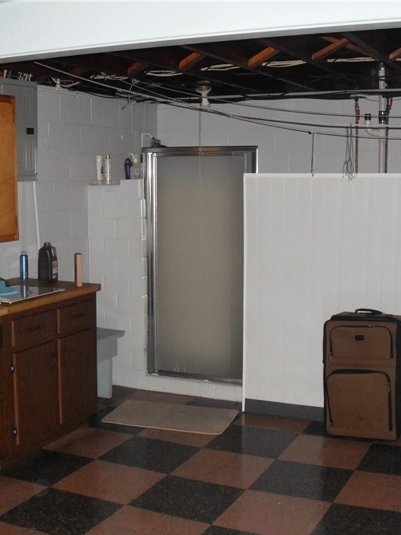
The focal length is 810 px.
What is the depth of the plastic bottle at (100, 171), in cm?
598.1
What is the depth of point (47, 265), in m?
5.210
